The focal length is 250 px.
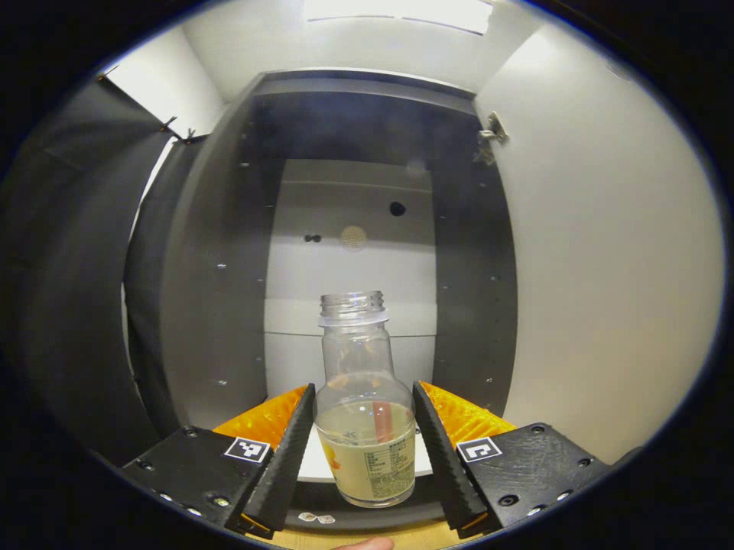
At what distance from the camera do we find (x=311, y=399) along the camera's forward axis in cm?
12.7

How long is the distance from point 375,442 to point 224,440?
68 millimetres

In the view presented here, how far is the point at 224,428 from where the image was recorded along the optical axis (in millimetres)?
77

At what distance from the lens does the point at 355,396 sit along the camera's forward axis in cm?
10.2

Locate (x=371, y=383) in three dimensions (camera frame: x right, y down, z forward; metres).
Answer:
(0.002, 0.059, 0.106)

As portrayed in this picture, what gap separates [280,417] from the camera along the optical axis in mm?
99

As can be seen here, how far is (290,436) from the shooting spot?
3.30 inches

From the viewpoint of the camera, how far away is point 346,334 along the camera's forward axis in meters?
0.110

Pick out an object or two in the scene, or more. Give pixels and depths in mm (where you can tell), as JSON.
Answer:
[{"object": "open cabinet door", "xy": [603, 289]}, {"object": "bottle", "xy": [364, 427], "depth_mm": 94}]

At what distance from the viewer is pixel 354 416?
97 millimetres

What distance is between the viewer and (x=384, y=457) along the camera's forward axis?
8.9 cm

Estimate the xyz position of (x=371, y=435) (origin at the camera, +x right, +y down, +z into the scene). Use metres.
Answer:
(0.002, 0.086, 0.092)
